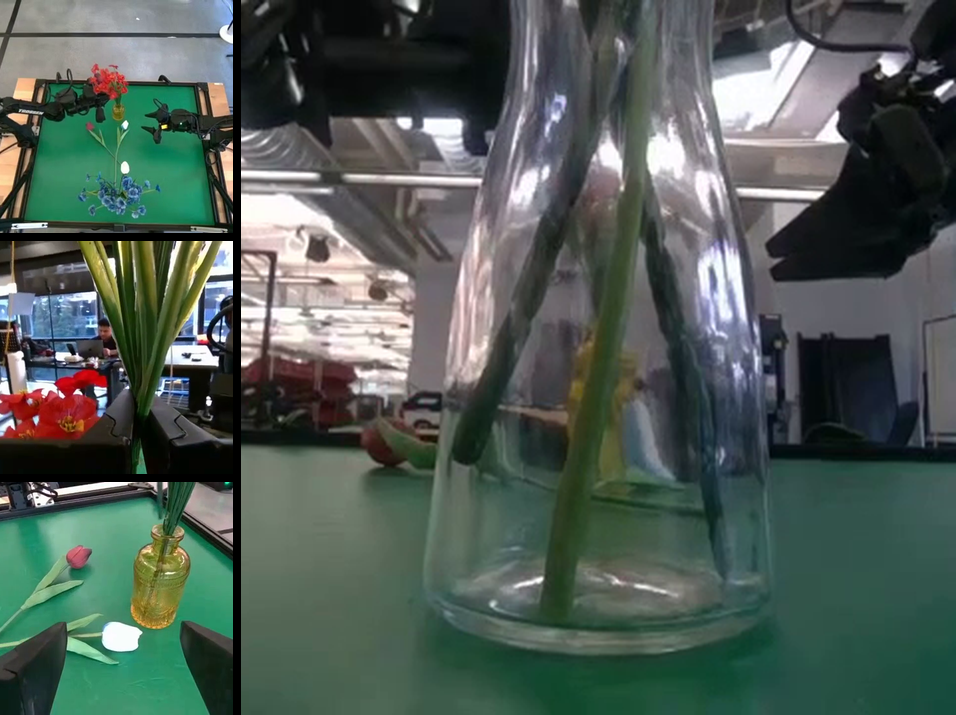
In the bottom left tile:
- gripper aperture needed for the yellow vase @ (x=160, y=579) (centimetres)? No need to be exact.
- 6 centimetres
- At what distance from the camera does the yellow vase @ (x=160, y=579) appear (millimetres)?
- 227 millimetres
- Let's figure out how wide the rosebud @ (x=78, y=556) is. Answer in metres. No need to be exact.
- 0.04 metres
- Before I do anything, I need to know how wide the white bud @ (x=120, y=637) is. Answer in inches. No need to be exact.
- 2 inches
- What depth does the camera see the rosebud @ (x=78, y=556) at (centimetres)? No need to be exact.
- 36 centimetres
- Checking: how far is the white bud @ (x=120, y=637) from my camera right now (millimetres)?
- 252 millimetres
